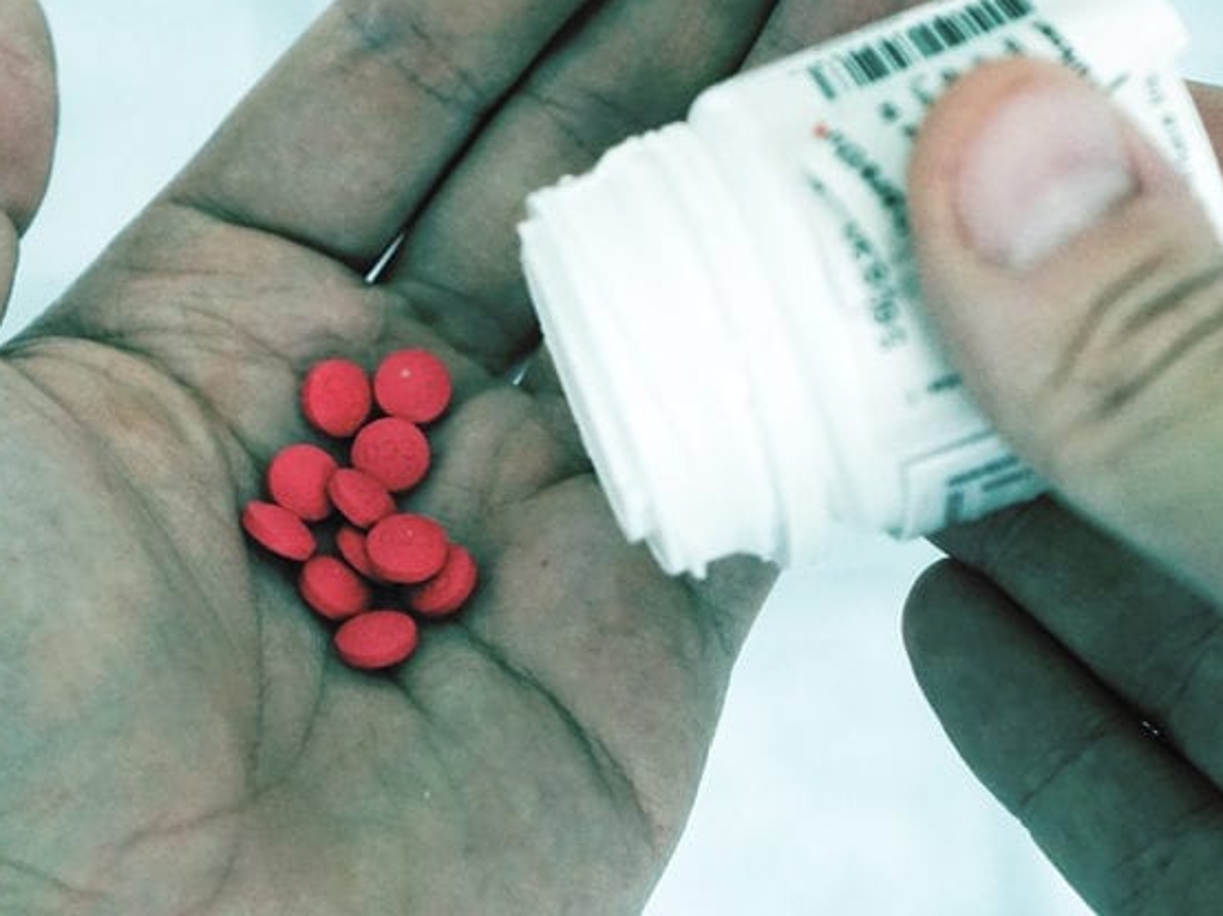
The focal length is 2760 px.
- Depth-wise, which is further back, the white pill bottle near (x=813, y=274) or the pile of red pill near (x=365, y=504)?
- The pile of red pill
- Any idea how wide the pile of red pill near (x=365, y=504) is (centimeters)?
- 2.1 cm
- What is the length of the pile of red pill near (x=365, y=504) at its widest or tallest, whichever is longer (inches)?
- 1.3 in
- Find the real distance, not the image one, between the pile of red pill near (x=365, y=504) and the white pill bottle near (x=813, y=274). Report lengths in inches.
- 3.3 in
